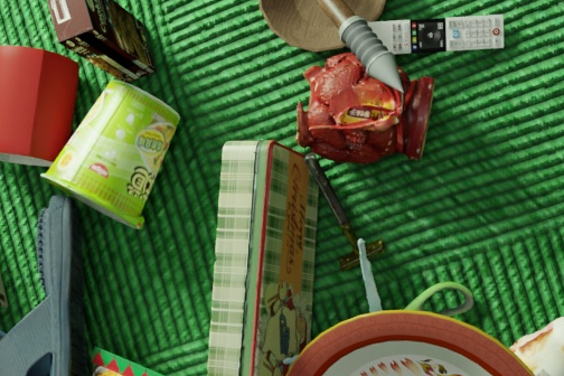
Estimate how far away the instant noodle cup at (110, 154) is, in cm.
91.6
